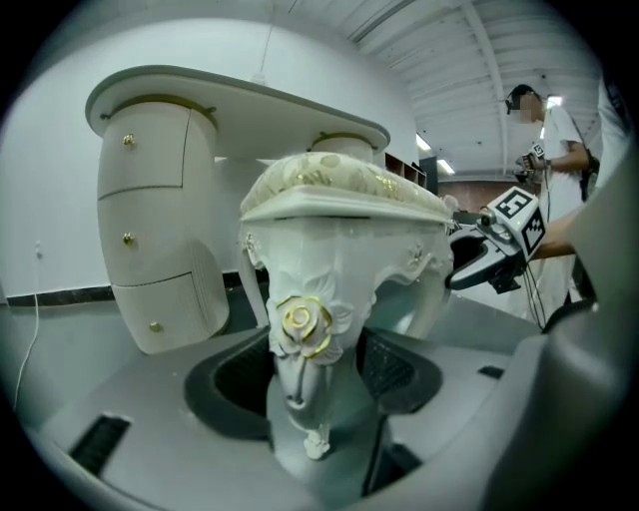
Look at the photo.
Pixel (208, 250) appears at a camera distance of 39cm.
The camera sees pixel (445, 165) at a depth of 337cm.
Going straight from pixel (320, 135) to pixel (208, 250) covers 58cm.
